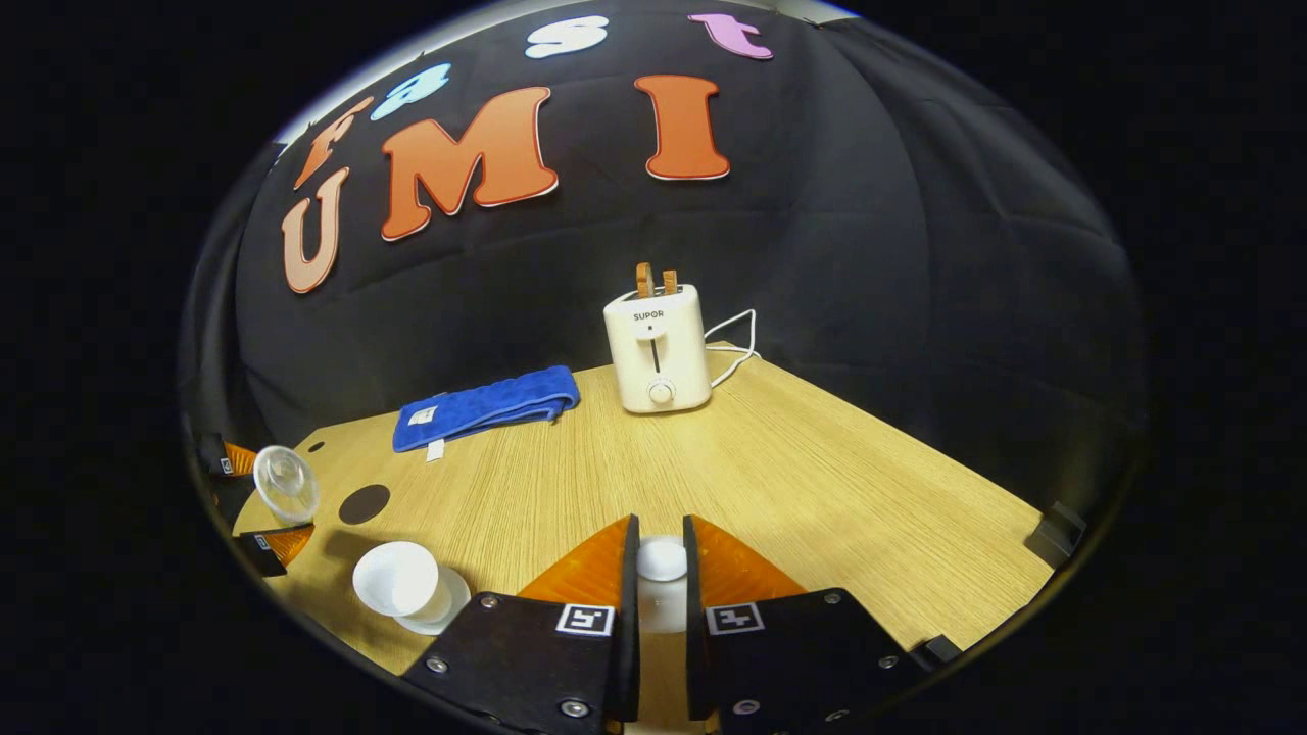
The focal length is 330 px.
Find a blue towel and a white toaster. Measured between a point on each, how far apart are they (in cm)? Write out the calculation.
Blue towel: at (524, 399), depth ≈ 50.2 cm
White toaster: at (656, 325), depth ≈ 39.6 cm
Gap across the image ≈ 24.1 cm
Depth gap = 50.2 - 39.6 = 10.6 cm
Straight-line distance = √(gap across the image² + depth gap²) = √(24.1² + 10.6²) = 26.3 cm
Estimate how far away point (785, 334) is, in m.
0.71
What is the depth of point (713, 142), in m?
0.49
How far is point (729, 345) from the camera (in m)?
0.71
